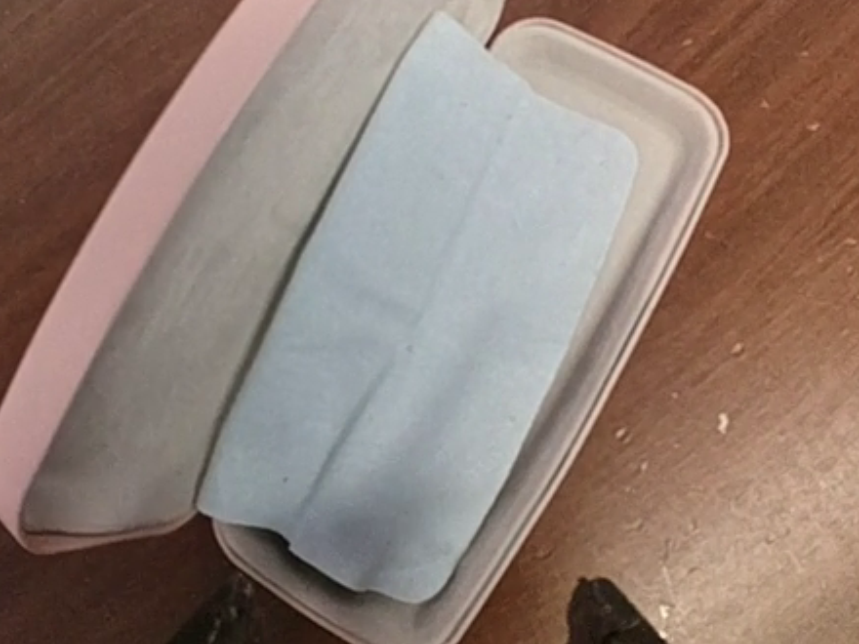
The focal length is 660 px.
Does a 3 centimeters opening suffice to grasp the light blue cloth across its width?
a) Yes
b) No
b
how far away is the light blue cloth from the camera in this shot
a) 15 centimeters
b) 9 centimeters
a
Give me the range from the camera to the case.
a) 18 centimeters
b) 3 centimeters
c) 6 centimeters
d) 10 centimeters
d
